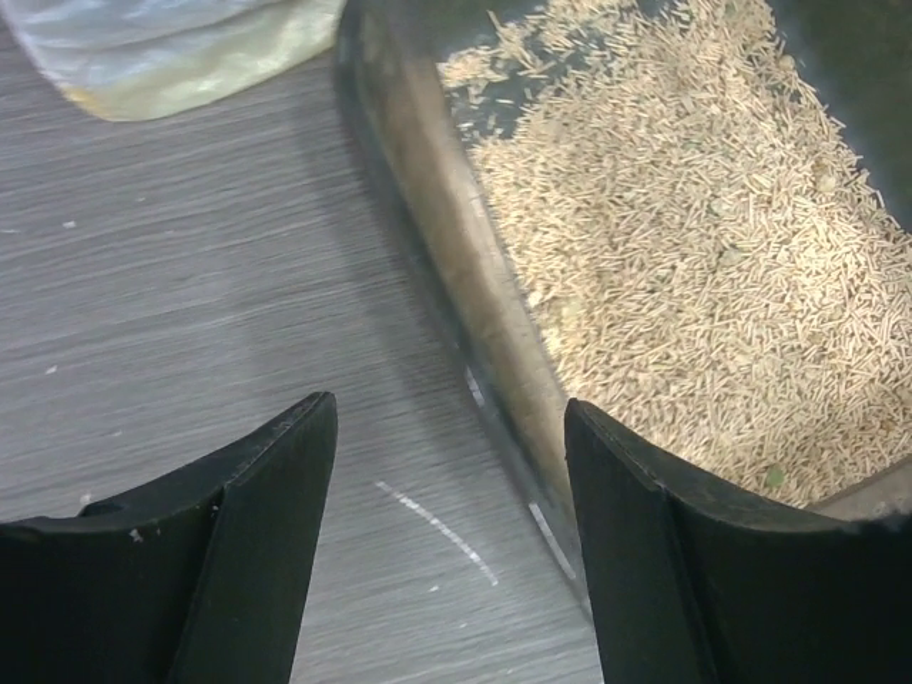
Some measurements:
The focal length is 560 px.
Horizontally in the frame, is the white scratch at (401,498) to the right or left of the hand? left
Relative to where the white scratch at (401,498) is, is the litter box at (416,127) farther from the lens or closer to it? closer
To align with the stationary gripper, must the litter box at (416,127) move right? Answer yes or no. yes
